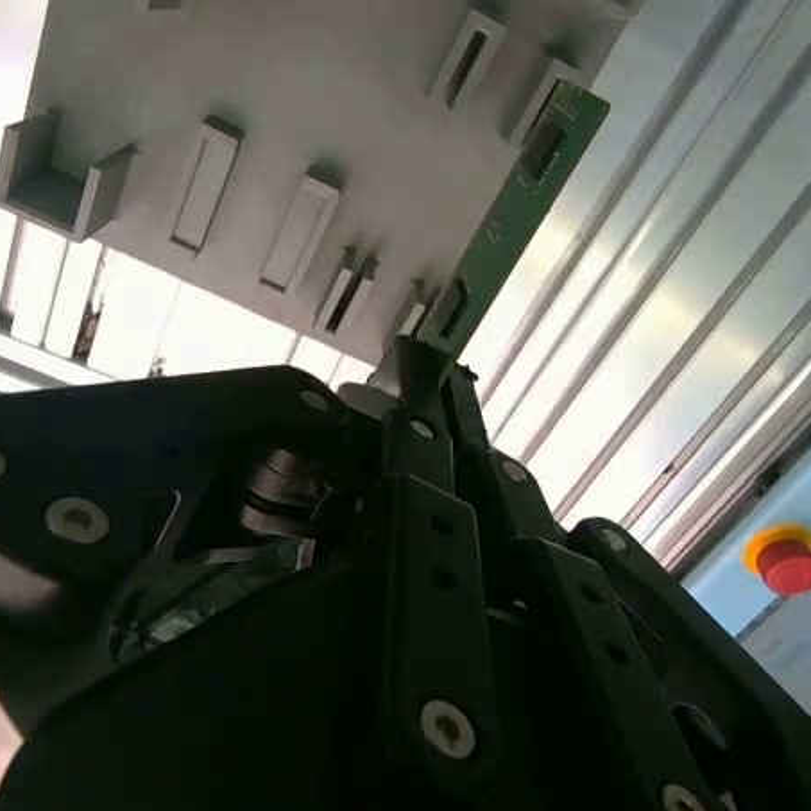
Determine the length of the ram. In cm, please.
6.3 centimetres.
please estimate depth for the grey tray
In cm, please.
29.0 centimetres.
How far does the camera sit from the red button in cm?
36.2 centimetres.
